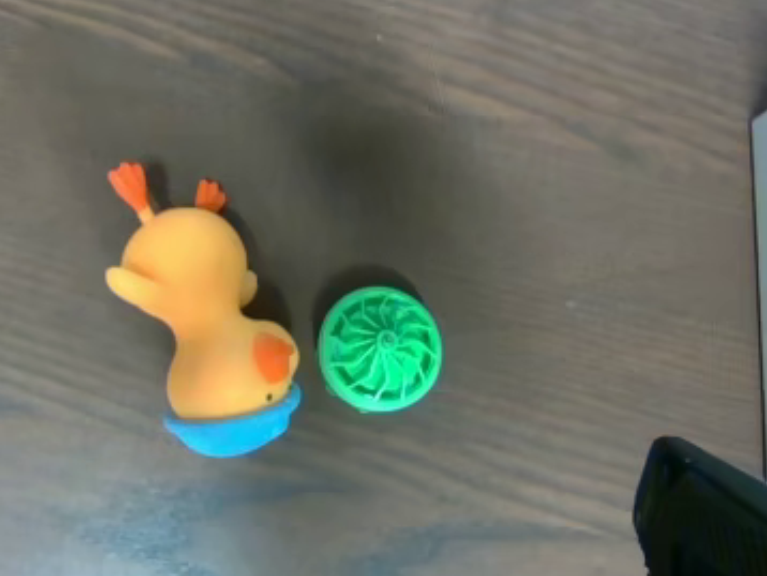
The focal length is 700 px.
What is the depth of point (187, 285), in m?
0.271
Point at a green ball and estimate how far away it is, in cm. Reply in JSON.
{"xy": [380, 330], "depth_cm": 28.7}
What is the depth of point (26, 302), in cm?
30.7
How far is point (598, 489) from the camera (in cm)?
30.2
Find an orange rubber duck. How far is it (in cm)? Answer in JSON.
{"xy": [185, 279], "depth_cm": 27.1}
